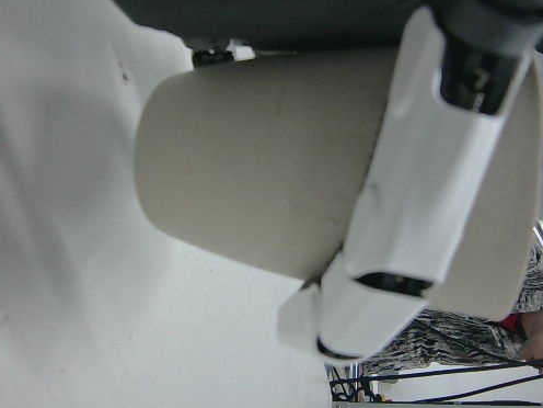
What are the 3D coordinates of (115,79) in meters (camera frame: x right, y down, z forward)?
(-0.068, -0.054, 0.219)

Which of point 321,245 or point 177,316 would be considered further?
point 177,316

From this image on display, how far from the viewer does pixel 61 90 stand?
0.18 metres

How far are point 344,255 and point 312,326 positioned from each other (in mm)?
24

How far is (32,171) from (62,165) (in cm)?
1.7

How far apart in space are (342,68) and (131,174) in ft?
0.47

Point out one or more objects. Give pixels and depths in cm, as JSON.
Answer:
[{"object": "cup wall", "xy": [249, 171], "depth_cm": 11.4}]

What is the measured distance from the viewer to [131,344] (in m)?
0.22

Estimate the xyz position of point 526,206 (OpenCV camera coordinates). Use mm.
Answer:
(47, 0, 94)

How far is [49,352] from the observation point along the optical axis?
170 mm

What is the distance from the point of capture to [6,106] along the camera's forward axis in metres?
0.16

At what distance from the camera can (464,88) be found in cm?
7.2

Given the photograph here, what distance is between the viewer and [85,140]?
0.20 meters

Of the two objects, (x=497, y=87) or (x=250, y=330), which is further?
(x=250, y=330)

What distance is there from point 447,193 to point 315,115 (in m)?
0.04

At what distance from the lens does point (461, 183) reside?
7.7cm

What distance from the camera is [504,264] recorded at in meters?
0.10

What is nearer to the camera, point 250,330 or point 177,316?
point 177,316
